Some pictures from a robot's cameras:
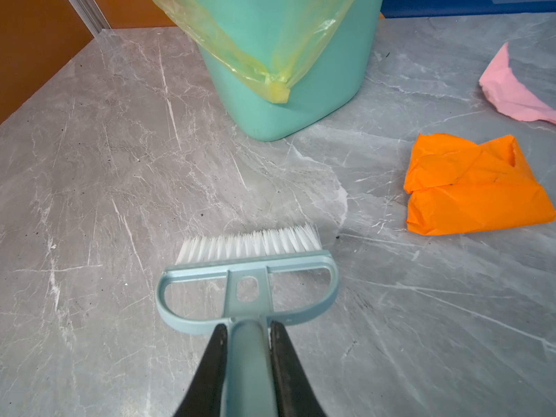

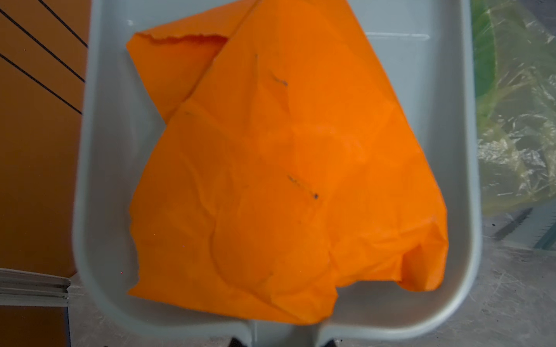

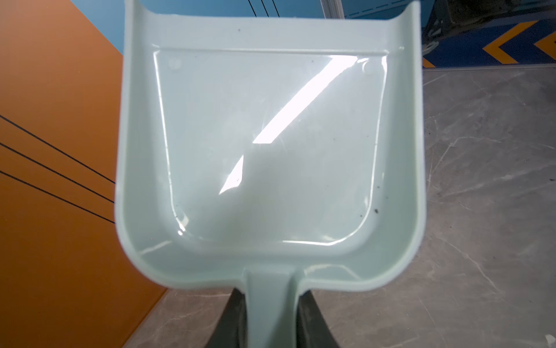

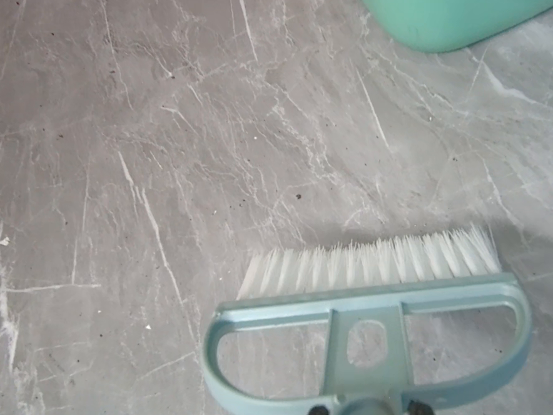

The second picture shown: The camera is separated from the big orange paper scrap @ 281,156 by three inches.
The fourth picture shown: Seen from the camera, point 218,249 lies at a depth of ten inches.
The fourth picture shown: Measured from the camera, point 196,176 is twelve inches away.
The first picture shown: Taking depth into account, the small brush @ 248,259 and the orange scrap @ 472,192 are eight inches apart.
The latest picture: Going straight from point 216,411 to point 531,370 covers six inches.
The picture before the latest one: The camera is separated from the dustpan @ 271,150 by four inches.
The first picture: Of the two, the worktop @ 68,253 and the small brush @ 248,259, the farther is the worktop.
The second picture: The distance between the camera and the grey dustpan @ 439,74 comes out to four inches.
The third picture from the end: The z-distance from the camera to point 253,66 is three inches.
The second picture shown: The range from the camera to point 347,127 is three inches.
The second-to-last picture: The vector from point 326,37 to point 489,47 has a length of twenty-eight inches.
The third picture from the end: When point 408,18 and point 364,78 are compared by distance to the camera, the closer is point 364,78.
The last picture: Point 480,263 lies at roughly six inches from the camera.
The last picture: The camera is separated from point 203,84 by thirteen inches.
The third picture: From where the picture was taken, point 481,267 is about eleven inches away.
